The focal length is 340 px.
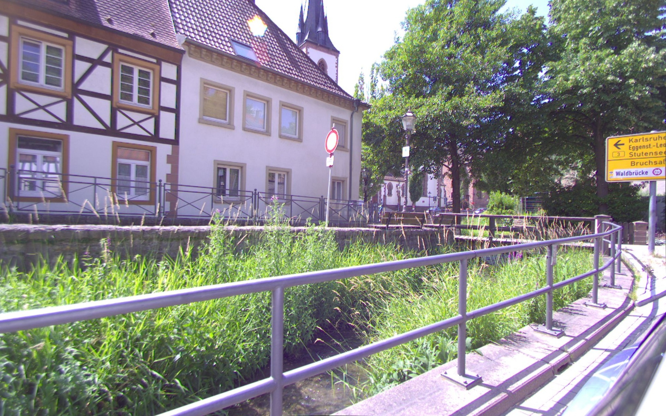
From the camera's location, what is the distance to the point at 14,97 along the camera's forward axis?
30.4 feet

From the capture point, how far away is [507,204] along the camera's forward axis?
27.3 meters

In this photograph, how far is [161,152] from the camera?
38.6 feet

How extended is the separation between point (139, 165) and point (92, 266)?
8009mm

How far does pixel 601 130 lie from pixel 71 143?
23.5 meters

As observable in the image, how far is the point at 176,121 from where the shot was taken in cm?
1210

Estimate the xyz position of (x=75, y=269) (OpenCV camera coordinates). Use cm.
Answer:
(-328, 82, 447)

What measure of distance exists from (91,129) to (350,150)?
11594mm

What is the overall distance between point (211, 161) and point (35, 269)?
29.3 ft

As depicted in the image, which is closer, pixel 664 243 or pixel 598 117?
pixel 664 243

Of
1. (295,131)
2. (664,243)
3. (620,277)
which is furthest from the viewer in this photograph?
(295,131)

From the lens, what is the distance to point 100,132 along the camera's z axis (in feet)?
34.6

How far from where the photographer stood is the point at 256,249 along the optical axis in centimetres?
589

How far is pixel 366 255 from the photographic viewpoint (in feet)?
23.9

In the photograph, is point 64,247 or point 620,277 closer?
point 64,247

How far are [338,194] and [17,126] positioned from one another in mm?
12608

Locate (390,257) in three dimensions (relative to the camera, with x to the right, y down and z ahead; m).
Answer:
(1.38, 1.13, 7.67)

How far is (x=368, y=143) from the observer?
19206mm

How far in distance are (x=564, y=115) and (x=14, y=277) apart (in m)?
22.6

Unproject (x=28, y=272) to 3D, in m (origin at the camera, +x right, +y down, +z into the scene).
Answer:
(-3.76, 0.83, 4.32)

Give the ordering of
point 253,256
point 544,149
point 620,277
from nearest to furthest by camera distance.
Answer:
point 253,256 < point 620,277 < point 544,149

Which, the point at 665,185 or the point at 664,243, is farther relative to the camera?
the point at 665,185

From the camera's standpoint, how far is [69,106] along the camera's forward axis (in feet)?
32.9
